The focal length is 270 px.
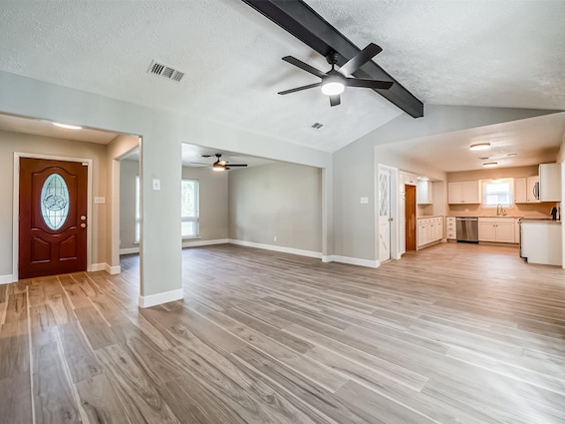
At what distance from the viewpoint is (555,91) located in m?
2.95

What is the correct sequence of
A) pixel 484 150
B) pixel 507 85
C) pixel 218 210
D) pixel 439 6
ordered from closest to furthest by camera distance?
pixel 439 6 → pixel 507 85 → pixel 484 150 → pixel 218 210

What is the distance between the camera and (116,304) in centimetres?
354

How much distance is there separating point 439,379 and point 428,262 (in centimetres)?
458

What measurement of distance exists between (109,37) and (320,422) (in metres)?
3.36

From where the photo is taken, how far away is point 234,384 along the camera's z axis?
6.23 feet

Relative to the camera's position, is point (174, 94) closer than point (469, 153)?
Yes

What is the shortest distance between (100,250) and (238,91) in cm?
443

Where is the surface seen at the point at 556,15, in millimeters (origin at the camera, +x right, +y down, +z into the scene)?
(2034, -1456, 1930)

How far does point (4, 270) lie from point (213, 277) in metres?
3.45

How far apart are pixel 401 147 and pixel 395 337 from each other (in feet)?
14.0

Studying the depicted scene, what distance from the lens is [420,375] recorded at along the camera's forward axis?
1946mm

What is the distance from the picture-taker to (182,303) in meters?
3.53

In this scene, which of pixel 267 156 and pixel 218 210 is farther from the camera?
pixel 218 210

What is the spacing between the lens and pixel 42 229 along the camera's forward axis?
495cm

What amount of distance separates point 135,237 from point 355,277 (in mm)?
6071

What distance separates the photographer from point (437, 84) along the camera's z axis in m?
3.60

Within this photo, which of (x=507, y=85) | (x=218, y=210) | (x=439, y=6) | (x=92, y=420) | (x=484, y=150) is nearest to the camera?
(x=92, y=420)

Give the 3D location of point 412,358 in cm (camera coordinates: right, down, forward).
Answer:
(107, 120, 217)

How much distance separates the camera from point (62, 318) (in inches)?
123

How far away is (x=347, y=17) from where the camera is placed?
2.49 metres

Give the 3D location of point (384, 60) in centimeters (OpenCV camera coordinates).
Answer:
(123, -184, 321)

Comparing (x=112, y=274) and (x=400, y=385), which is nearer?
(x=400, y=385)
